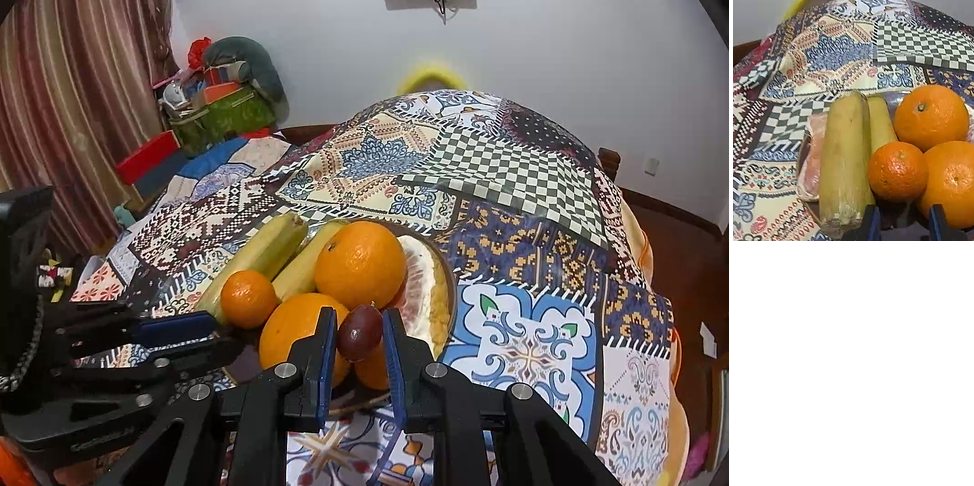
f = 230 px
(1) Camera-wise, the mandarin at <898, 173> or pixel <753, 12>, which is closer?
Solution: Of the mandarin at <898, 173> and pixel <753, 12>, the shallower in depth is the mandarin at <898, 173>.
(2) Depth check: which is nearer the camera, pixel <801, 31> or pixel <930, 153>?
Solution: Of pixel <801, 31> and pixel <930, 153>, nearest the camera position is pixel <930, 153>.
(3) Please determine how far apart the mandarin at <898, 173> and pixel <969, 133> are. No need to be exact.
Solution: The mandarin at <898, 173> and pixel <969, 133> are 110 mm apart.
